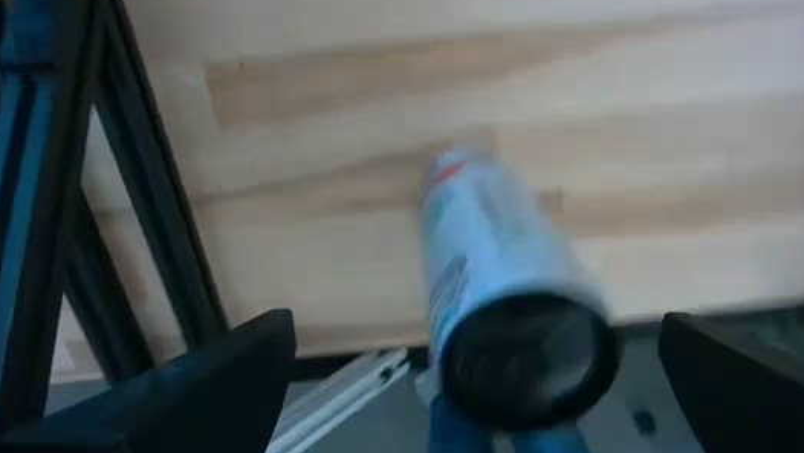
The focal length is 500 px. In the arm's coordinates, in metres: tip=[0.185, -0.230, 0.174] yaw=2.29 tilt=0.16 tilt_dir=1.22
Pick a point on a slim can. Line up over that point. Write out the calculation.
Slim can: pixel (506, 302)
Going straight down, the gripper lands at: (426, 121)
Error right in the picture ~ 0.015 m
Error up in the picture ~ -0.018 m
Picture right, in the arm's axes = (cos(yaw), sin(yaw)) = (cos(2.29), sin(2.29)) = (-0.659, 0.752)
Picture up, in the arm's axes = (-sin(yaw), cos(yaw)) = (-0.752, -0.659)
Move = error right * picture right + error up * picture up = 0.015 * (-0.659, 0.752) + (-0.018) * (-0.752, -0.659) = (0.004, 0.023) m
New position = tip + move = (0.185, -0.230) + (0.004, 0.023) = (0.189, -0.207) m
Distance to move = sqrt(0.004**2 + 0.023**2) = 0.023 m
Already lined up (within 0.02 m)? 0.023 >= 0.02, so no
